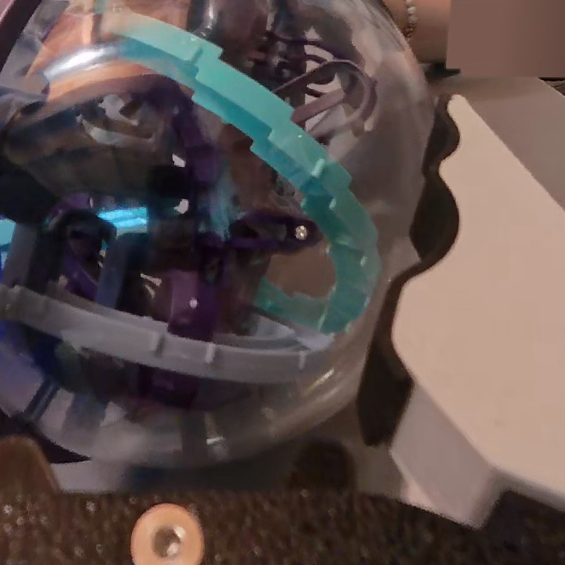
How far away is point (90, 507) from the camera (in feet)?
0.19

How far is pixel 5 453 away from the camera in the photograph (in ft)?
0.20

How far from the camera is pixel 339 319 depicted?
13.9 cm

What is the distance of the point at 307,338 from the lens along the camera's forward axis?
0.14 meters

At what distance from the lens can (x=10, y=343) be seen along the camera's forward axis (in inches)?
4.72

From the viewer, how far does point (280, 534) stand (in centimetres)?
5.8

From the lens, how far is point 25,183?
111 millimetres

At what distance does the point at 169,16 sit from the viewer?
115mm

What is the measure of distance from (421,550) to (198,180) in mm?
79

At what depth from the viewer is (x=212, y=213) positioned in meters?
0.12

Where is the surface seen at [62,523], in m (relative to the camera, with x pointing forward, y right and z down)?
(0.055, -0.020, 0.020)

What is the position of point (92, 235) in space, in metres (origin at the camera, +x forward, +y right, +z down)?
(0.118, -0.040, -0.010)

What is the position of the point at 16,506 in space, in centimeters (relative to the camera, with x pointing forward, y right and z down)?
(5.6, -2.5, 1.9)
